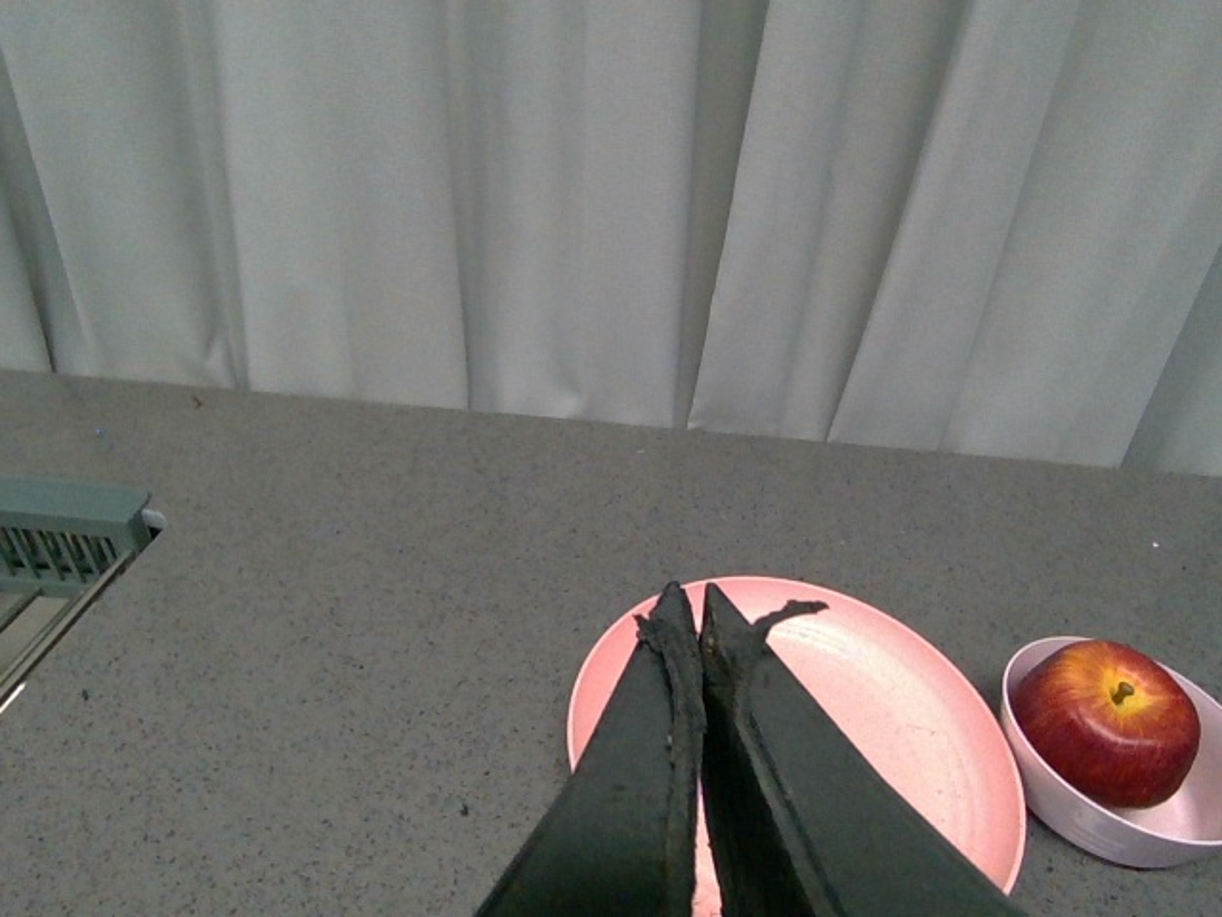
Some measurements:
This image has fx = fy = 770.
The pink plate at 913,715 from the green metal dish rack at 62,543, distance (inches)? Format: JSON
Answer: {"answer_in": 24}
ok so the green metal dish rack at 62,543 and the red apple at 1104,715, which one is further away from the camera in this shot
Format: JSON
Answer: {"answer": "green metal dish rack"}
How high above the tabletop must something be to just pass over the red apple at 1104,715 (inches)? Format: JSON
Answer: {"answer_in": 3}
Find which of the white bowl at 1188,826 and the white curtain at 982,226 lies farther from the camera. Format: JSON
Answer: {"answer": "white curtain"}
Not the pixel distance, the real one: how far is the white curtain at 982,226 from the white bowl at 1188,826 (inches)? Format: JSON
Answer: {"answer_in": 16}
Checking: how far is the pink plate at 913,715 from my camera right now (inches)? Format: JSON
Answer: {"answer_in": 17}
